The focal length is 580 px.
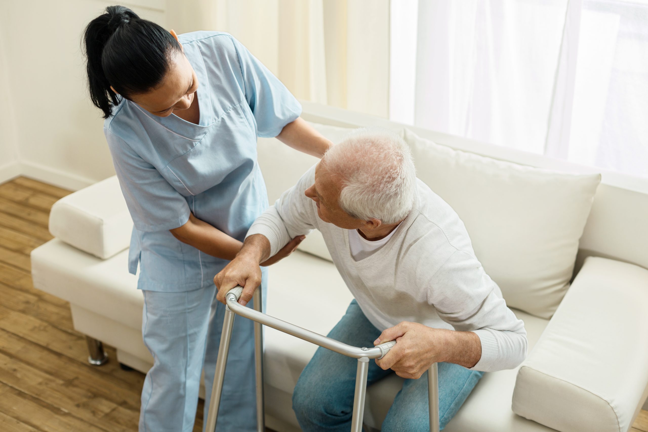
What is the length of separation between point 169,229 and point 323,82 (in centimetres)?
135

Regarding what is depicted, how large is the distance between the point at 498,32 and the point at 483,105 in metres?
0.27

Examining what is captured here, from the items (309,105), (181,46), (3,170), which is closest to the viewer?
(181,46)

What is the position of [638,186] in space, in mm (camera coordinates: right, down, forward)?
(894, -84, 1648)

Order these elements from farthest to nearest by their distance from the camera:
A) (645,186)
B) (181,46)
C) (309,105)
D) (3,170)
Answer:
(3,170)
(309,105)
(645,186)
(181,46)

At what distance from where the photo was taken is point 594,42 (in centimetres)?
189

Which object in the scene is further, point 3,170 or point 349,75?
point 3,170

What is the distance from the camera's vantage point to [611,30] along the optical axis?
6.09 ft

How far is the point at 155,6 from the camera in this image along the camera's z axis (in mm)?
2715

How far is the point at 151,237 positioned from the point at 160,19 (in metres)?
1.72

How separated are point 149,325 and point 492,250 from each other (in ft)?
3.16

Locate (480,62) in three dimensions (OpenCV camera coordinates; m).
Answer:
(0.57, -0.56, 2.11)

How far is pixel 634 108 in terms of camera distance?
1899mm

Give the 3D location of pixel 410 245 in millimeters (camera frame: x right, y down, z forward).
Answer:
(179, 62, 1193)

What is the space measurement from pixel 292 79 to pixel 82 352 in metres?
1.39

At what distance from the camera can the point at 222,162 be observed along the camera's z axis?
1.31 metres

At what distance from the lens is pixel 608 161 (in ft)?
6.63

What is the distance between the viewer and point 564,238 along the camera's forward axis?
1.63m

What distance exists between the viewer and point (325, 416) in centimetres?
138

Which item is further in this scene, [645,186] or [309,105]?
[309,105]

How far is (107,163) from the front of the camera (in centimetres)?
312

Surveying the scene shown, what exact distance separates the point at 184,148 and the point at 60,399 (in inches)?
45.7

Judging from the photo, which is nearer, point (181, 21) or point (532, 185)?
point (532, 185)
